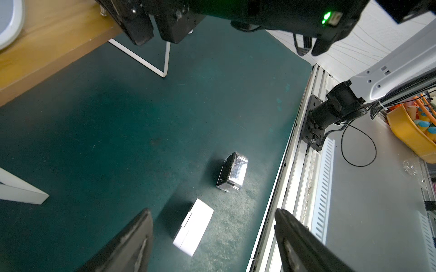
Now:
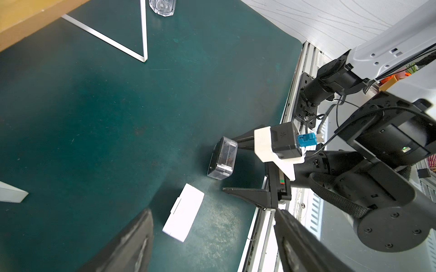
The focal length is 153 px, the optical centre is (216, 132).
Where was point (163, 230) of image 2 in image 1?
[174, 243]
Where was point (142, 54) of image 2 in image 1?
[162, 70]
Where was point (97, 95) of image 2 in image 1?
[118, 105]
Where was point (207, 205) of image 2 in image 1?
[213, 220]
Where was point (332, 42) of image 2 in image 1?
[341, 67]
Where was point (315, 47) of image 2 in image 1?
[324, 70]
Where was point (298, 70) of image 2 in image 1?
[307, 92]
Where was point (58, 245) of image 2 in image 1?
[73, 247]
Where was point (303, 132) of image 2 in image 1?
[309, 154]
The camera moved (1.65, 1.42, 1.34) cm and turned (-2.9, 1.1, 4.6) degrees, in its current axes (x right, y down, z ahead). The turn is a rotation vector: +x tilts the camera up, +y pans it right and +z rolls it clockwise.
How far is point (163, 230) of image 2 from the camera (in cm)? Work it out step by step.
Same point in image 1: (174, 243)
Lens distortion: small, but non-square pixels can throw off triangulation
Depth by eye ~ 18.5 cm
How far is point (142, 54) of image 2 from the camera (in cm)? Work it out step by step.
Same point in image 1: (162, 70)
Lens distortion: small, but non-square pixels can throw off triangulation
Depth by eye ~ 33.7 cm
